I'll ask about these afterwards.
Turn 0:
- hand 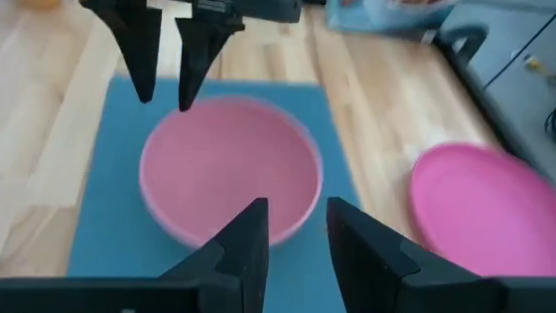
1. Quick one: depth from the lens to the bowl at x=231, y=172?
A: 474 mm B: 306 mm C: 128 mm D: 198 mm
B
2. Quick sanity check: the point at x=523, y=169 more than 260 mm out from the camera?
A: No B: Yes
B
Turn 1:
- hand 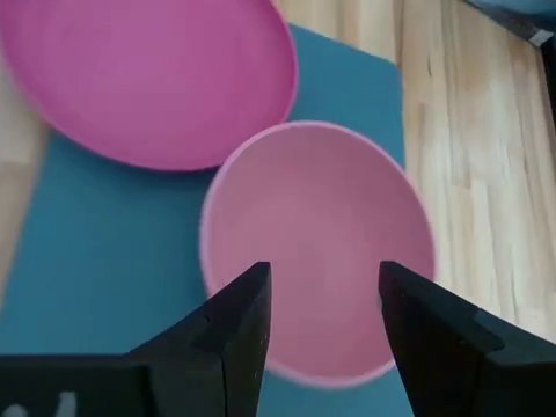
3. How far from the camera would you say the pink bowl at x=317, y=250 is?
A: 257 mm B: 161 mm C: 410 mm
A
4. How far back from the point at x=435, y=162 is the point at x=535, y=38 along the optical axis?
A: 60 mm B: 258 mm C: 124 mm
C
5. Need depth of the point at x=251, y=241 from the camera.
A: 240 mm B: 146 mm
A
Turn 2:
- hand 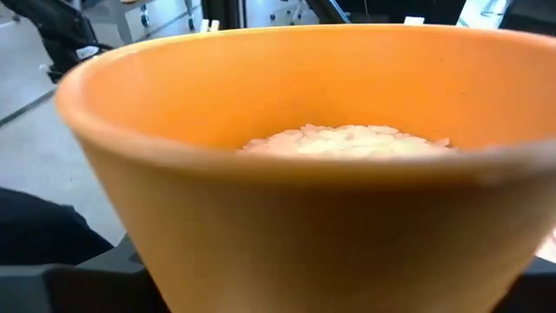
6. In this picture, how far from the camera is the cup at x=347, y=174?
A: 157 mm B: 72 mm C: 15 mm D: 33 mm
D
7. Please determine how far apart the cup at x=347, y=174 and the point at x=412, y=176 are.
8 mm
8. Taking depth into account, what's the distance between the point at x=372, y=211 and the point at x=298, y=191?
10 mm
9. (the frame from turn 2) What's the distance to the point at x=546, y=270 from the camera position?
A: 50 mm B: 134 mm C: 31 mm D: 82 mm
A
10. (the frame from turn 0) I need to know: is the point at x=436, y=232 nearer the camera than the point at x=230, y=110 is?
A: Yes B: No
B
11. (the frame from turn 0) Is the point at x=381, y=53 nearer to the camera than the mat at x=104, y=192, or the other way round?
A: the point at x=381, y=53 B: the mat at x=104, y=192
B
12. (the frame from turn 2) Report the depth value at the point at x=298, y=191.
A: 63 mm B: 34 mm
B
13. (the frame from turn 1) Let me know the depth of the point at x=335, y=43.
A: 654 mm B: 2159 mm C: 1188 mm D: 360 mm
D
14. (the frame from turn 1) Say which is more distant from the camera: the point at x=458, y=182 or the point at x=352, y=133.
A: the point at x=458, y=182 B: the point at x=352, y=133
A
